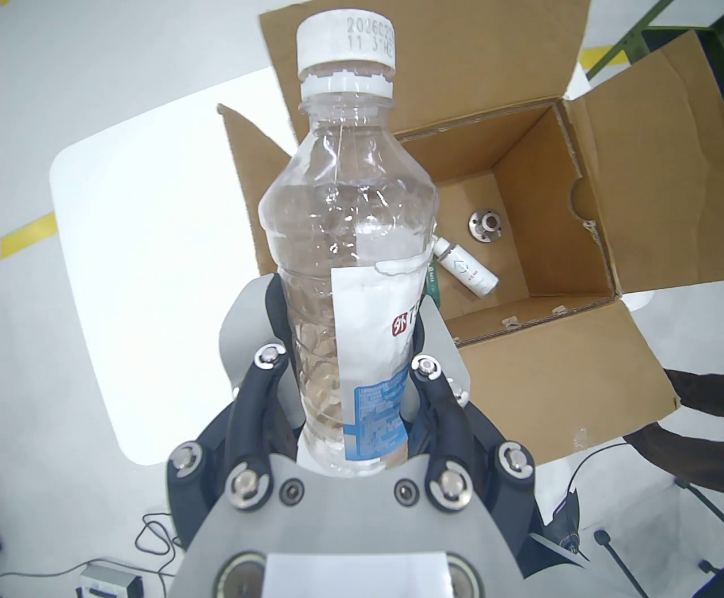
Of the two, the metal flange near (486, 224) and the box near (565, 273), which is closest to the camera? box
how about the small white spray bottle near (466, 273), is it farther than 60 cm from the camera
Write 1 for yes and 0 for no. 0
